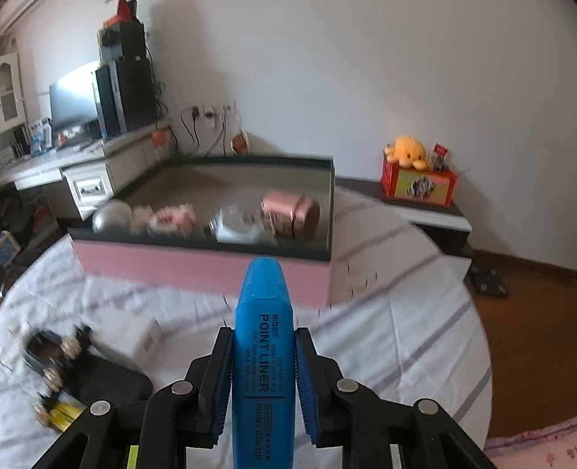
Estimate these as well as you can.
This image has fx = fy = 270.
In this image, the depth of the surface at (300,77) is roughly 43.8 in.
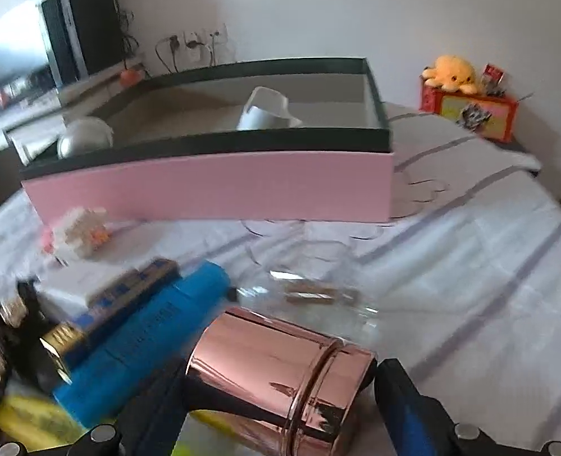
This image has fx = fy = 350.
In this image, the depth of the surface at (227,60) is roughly 48.4 in.
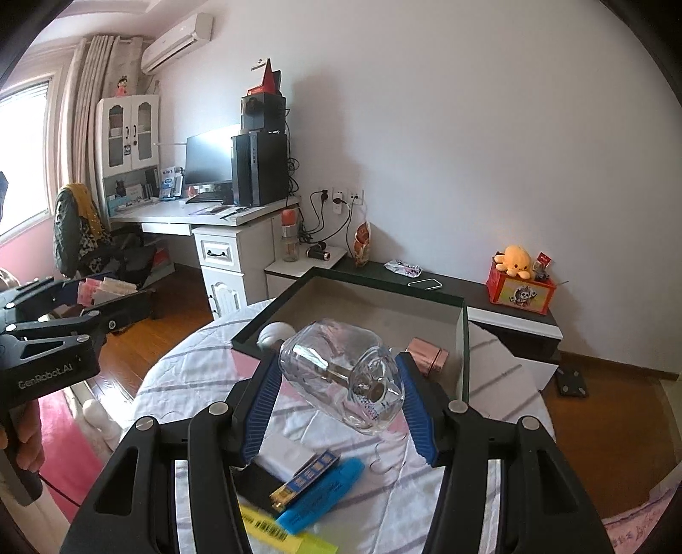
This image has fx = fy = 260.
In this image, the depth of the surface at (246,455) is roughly 2.4 in.
